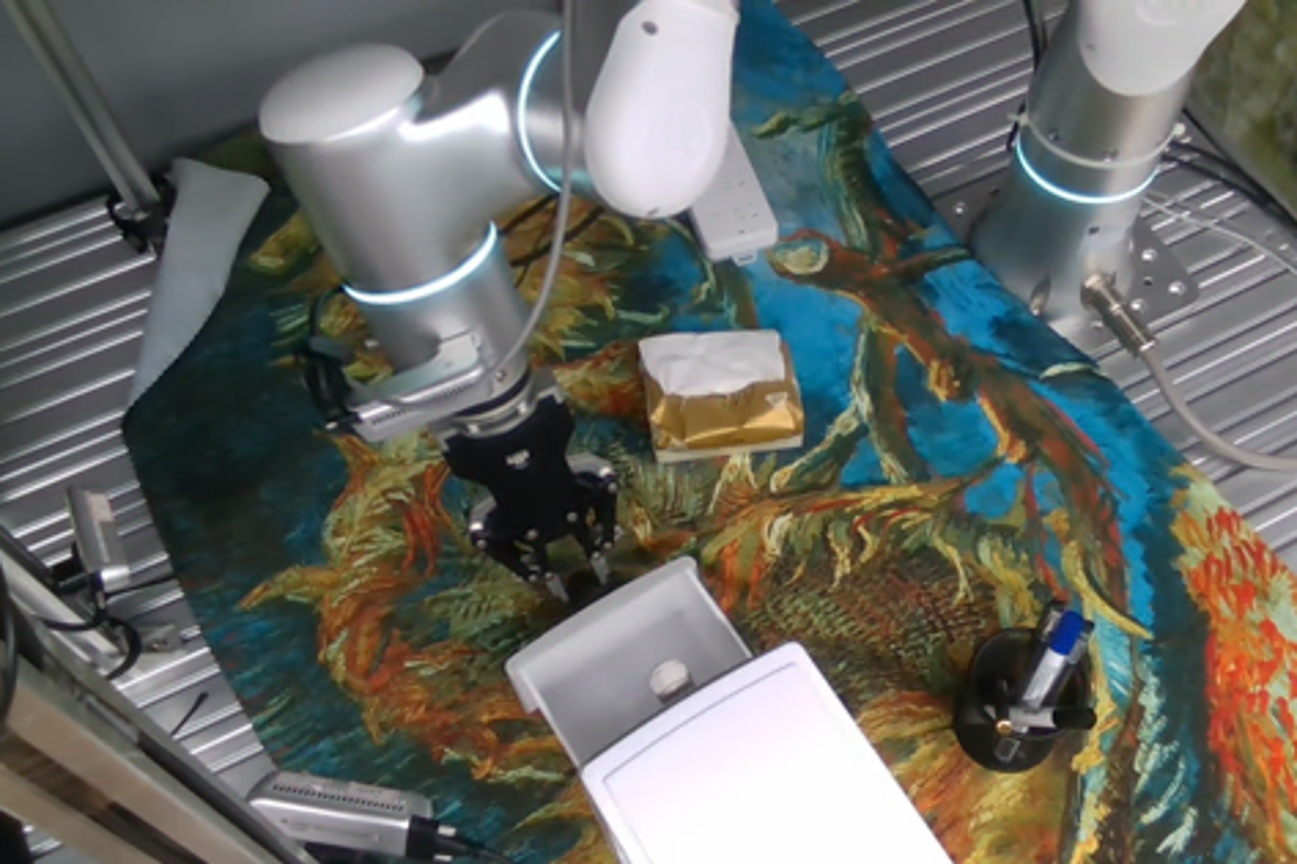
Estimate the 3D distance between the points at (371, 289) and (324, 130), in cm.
10.6
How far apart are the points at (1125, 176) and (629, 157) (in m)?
0.533
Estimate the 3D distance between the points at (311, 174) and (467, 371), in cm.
15.6
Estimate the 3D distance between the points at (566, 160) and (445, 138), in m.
0.071
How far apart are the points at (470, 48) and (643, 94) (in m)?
0.116
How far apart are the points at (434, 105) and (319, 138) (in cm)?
6.5
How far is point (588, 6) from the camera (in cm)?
69.6
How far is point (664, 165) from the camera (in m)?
0.707
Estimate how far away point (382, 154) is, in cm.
70.2
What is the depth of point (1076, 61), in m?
0.971
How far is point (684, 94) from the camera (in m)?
0.698
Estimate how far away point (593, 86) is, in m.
0.687
